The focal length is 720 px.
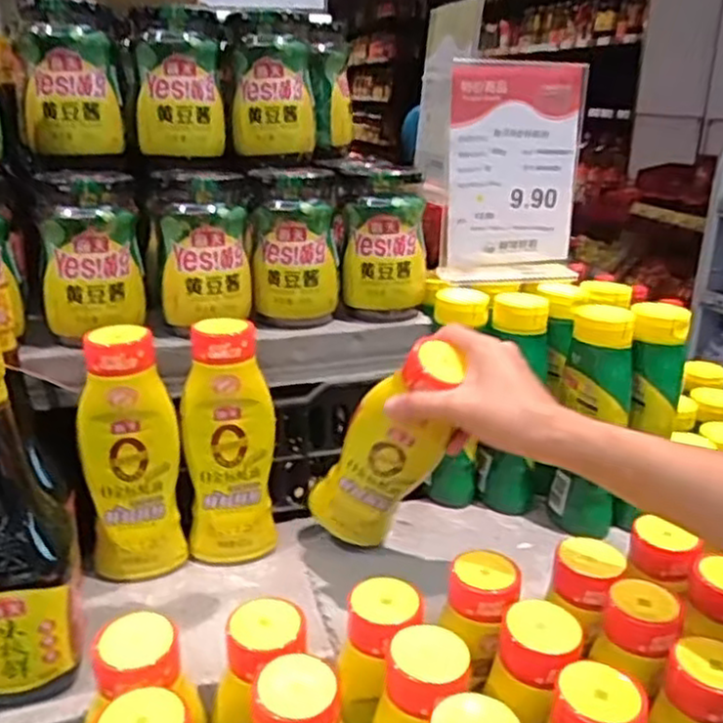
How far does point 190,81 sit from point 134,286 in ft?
0.672

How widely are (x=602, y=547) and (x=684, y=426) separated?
0.318 metres

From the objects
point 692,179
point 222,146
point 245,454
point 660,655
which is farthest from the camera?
point 692,179

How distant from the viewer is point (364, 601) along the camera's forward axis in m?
0.502

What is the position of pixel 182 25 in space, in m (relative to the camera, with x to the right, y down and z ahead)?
(-0.163, -0.305, 0.648)

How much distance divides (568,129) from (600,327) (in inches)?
9.23

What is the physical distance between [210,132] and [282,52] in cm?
10.4

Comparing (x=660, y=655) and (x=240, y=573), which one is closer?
(x=660, y=655)

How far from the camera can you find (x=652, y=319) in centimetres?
65.4

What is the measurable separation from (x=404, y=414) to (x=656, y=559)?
9.16 inches

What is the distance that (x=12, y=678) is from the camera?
0.494 metres

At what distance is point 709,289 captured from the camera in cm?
214.3

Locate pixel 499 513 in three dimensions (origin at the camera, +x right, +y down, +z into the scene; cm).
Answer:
(14.3, 15.7, 74.1)

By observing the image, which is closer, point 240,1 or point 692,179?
point 240,1

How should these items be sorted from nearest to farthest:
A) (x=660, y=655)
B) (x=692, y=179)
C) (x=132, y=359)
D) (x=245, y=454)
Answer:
(x=660, y=655), (x=132, y=359), (x=245, y=454), (x=692, y=179)

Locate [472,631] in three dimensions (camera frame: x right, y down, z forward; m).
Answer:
(0.082, 0.199, 0.531)

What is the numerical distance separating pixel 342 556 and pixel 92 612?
0.218m

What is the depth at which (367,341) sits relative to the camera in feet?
2.300

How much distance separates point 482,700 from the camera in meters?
0.416

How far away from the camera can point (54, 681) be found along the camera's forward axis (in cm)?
51.1

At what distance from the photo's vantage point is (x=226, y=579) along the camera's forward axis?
638 millimetres

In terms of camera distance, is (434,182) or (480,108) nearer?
(480,108)

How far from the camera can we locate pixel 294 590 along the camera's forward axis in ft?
2.068
